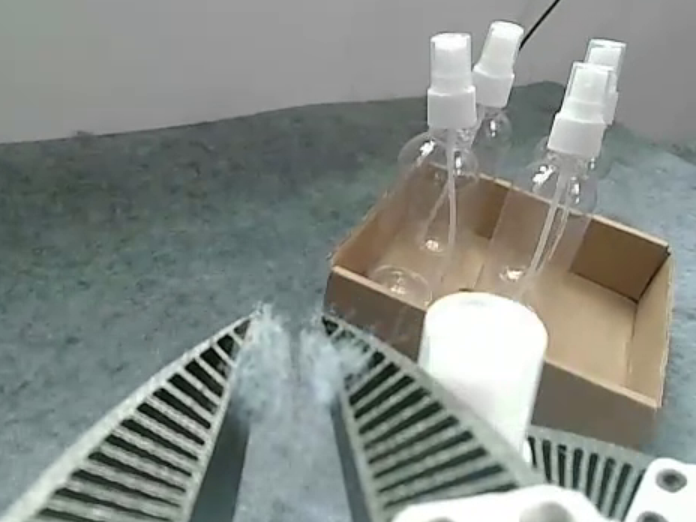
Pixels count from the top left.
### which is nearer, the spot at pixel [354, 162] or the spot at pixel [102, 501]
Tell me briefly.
Pretty sure it's the spot at pixel [102, 501].

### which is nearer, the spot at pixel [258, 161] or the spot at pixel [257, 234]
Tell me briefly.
Pretty sure it's the spot at pixel [257, 234].

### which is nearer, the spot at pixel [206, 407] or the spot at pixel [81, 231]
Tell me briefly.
Pretty sure it's the spot at pixel [206, 407].

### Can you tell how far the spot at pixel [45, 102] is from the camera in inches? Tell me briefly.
The depth is 16.7 inches.

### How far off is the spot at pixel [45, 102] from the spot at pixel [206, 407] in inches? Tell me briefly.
I'd say 15.0 inches.

